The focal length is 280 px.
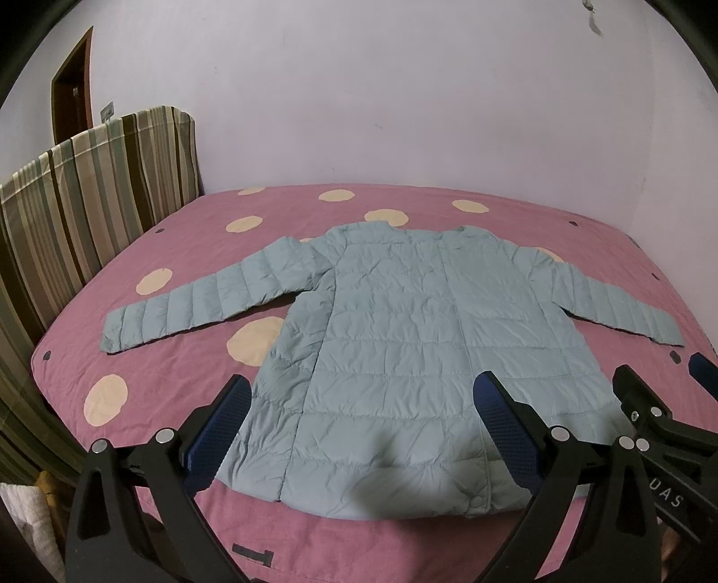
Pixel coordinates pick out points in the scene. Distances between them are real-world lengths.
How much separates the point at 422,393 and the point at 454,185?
728 mm

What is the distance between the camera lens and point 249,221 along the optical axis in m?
0.65

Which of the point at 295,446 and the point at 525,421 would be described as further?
the point at 295,446

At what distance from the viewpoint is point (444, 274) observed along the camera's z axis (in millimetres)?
414

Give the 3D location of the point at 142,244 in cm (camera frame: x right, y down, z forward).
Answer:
(-65.0, -16.9, 61.6)

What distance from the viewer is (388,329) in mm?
318

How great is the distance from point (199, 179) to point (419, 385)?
1143 mm

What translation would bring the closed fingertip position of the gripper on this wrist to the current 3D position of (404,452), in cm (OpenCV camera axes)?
(3.6, 9.2, 7.5)

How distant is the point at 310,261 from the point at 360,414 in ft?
0.87

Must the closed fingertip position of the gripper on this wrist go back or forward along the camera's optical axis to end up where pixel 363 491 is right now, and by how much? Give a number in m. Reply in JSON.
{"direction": "forward", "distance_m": 0.049}

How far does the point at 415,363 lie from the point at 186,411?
0.849 ft

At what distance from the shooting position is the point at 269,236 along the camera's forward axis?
56.9 cm

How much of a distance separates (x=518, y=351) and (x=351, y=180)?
29.41 inches

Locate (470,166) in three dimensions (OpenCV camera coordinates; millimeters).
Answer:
(330, -412, 723)

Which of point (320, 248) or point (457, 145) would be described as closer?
point (320, 248)

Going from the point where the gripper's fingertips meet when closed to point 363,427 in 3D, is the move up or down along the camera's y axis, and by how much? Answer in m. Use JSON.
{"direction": "down", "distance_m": 0.076}

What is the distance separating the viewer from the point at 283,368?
10.55 inches

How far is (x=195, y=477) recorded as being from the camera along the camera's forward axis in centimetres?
5.6

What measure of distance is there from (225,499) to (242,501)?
0.02m

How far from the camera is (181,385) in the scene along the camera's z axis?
269 millimetres

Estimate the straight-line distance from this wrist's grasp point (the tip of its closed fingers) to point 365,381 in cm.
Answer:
13.9

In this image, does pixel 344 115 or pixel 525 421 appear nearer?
pixel 525 421

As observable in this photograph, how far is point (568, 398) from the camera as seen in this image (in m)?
0.23

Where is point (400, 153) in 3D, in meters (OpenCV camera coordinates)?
(0.116, -0.450, 0.750)

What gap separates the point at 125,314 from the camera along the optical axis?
1.151 ft

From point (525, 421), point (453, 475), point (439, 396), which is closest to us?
point (525, 421)

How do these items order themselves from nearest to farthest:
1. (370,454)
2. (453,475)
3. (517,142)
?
(453,475), (370,454), (517,142)
